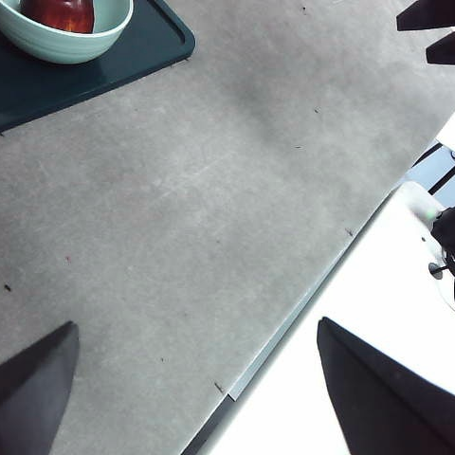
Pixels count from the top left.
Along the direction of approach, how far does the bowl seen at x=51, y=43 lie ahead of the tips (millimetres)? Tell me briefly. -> Around 248 millimeters to go.
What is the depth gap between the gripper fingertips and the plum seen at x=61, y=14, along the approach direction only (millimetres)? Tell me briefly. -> 267 millimeters forward.
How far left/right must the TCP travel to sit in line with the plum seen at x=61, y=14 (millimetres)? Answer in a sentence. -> That's 108 millimeters left.
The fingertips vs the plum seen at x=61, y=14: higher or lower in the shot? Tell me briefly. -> In the shot, the fingertips appear lower than the plum seen at x=61, y=14.
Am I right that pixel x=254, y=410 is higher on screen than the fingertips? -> No.
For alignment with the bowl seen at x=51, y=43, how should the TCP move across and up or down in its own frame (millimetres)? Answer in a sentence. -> Jog 112 millimeters left and 88 millimeters up.
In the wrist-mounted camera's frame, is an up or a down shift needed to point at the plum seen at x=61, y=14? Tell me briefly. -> Should be up.
